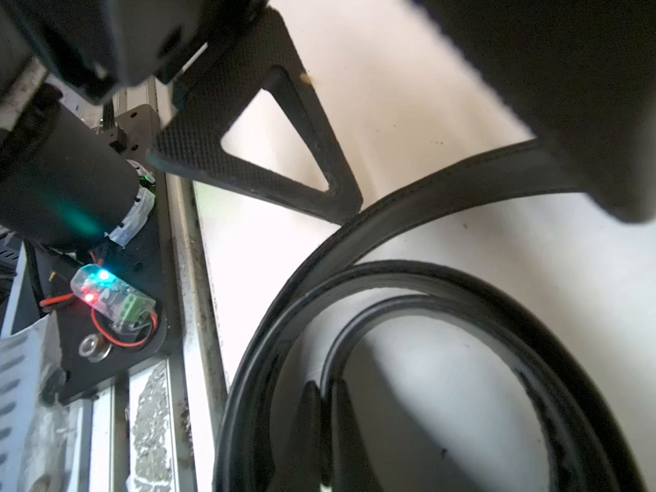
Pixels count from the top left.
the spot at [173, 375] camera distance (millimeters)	140
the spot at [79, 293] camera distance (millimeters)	149
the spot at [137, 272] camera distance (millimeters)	160
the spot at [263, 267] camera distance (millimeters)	157
